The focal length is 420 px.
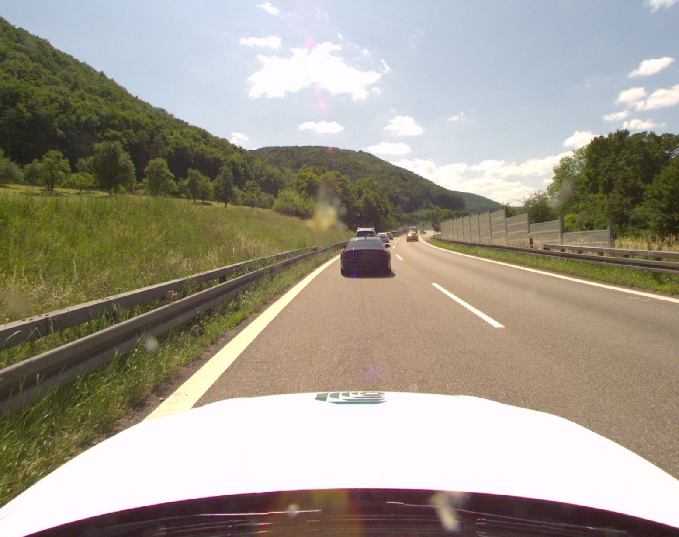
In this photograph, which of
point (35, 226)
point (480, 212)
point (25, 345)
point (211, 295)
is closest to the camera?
point (25, 345)

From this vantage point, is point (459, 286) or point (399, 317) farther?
point (459, 286)

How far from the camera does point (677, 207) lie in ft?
141

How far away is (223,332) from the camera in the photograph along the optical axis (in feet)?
22.1

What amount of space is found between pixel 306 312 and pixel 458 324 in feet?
9.56

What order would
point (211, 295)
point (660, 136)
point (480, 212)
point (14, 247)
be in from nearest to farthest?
point (211, 295) < point (14, 247) < point (480, 212) < point (660, 136)

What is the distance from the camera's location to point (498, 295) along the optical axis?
33.5ft

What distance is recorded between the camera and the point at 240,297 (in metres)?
8.52

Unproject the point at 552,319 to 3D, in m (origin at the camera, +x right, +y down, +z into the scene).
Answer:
(3.63, 0.86, 7.29)

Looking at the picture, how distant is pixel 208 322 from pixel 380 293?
488cm

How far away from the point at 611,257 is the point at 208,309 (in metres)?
11.8

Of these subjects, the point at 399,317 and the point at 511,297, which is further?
the point at 511,297

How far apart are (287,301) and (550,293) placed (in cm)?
632

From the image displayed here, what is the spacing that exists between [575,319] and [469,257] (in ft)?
58.1

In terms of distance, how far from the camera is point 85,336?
173 inches

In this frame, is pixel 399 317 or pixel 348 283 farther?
pixel 348 283

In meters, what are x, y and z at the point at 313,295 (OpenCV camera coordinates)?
(-0.66, 0.66, 10.79)

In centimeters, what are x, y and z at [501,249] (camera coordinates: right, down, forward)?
(896, -103, 2334)

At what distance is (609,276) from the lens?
12.4 m

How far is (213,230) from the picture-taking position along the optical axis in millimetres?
19966

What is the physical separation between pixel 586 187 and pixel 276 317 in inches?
2750

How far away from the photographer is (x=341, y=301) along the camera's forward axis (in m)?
9.54

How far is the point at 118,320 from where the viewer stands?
14.8 ft
